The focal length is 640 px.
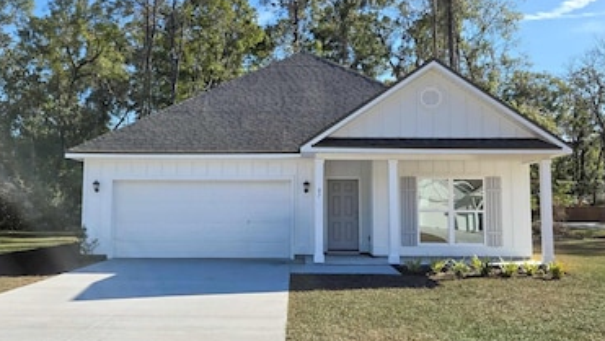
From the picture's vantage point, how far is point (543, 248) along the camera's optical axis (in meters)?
13.9

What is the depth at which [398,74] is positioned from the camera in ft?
113

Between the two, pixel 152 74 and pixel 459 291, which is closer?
pixel 459 291

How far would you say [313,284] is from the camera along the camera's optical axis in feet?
36.4

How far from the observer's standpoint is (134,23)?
32817mm

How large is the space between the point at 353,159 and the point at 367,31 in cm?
2106

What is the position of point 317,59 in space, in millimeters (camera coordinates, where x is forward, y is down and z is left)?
(19575, -3411, -446)

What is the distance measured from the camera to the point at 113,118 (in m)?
35.0

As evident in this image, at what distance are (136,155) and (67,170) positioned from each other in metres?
18.5

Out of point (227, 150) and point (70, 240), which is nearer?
point (227, 150)

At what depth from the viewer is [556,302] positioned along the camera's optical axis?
9.54 meters

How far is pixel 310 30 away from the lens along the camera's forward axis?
33.9 meters

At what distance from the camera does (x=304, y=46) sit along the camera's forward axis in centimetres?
3316

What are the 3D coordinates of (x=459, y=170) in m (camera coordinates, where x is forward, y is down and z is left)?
(15.35, -0.01, -3.70)

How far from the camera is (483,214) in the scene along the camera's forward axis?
15392mm

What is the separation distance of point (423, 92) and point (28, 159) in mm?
24071

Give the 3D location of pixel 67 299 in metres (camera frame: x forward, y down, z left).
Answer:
(9.51, 1.90, 3.48)

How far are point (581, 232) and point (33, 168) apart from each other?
27673 millimetres

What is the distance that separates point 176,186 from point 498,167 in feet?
25.2

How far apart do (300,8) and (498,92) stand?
35.7 feet

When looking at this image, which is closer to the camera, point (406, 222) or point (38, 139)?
point (406, 222)

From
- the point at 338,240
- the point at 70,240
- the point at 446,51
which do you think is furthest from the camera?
the point at 446,51

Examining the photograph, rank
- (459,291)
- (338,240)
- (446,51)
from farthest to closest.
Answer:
1. (446,51)
2. (338,240)
3. (459,291)
